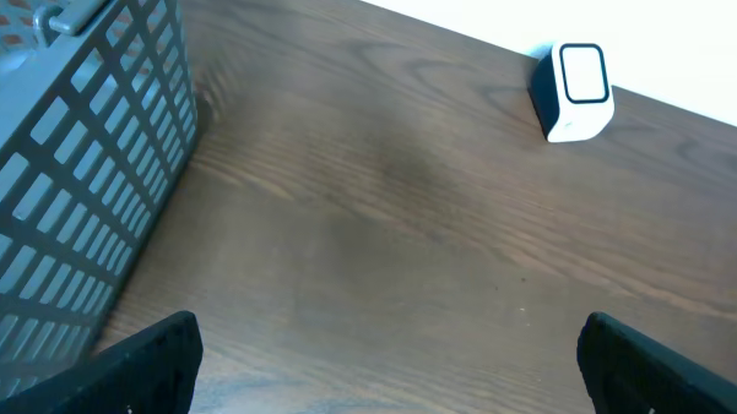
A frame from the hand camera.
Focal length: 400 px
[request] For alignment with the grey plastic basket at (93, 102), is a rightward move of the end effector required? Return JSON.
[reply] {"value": false}
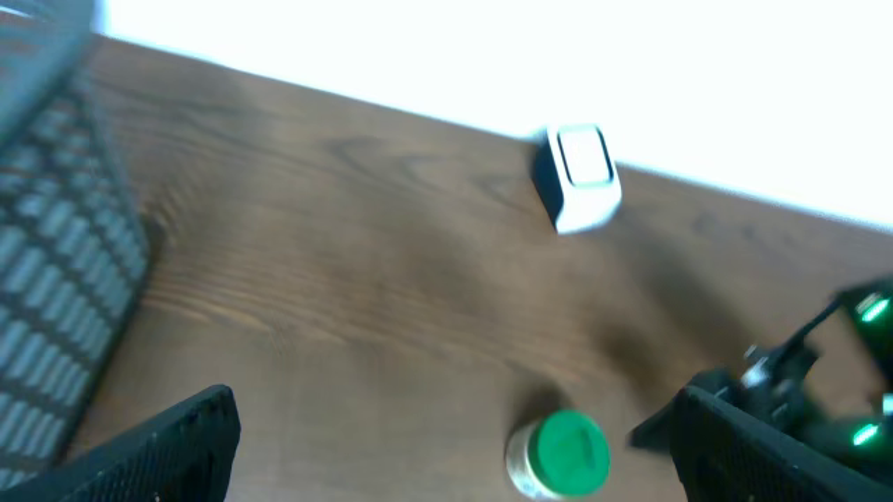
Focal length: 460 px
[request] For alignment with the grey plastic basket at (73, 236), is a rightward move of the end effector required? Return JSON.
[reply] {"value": false}
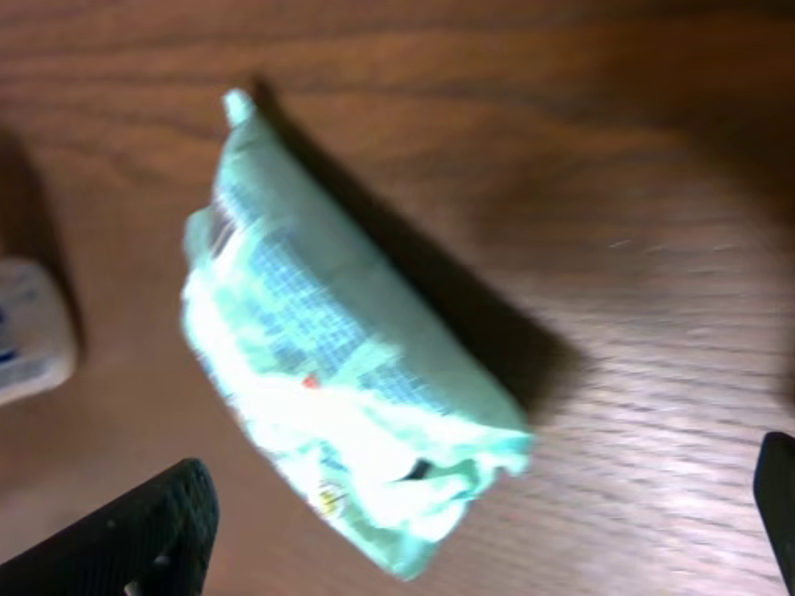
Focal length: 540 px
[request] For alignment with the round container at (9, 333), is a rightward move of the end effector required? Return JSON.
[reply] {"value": false}
